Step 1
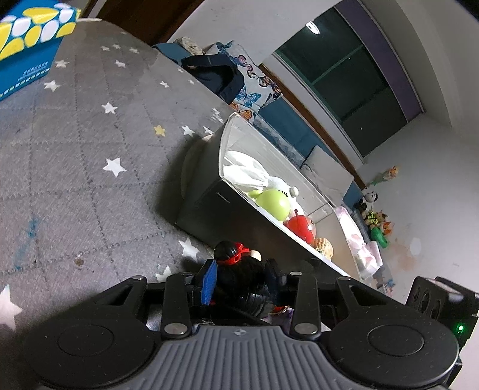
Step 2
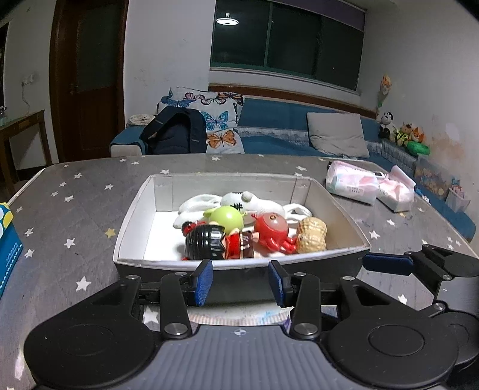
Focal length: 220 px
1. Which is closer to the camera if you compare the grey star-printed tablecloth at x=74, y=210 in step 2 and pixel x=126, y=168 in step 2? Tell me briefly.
the grey star-printed tablecloth at x=74, y=210 in step 2
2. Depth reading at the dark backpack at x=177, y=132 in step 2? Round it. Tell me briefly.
Depth: 1.24 metres.
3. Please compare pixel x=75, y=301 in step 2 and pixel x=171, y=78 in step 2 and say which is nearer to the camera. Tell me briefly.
Pixel x=75, y=301 in step 2, it seems.
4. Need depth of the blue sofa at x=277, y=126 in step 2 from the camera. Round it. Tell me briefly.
1.89 metres from the camera.
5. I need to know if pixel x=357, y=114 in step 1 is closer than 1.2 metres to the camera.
no
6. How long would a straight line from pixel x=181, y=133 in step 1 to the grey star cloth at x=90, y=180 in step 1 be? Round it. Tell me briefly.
~0.18 metres
